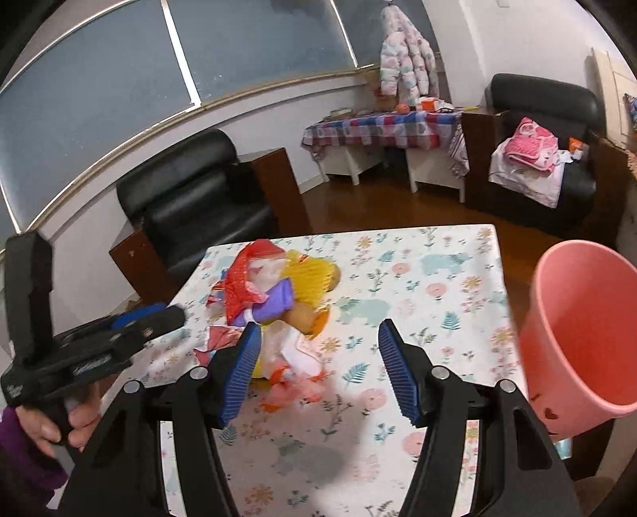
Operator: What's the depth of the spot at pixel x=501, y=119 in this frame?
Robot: Seen from the camera, the spot at pixel x=501, y=119 lies at a depth of 83.0 cm.
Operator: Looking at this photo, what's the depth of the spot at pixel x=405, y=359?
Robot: The picture puts the spot at pixel x=405, y=359 at a depth of 8.8 cm.
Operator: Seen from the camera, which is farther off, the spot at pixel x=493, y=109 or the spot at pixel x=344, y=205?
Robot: As for the spot at pixel x=493, y=109 and the spot at pixel x=344, y=205, the farther away is the spot at pixel x=344, y=205.
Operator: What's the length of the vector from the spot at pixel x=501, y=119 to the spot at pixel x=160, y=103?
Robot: The spot at pixel x=501, y=119 and the spot at pixel x=160, y=103 are 200.9 cm apart.
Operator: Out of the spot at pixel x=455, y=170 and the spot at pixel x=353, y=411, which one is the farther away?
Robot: Of the two, the spot at pixel x=455, y=170 and the spot at pixel x=353, y=411, the farther is the spot at pixel x=455, y=170.
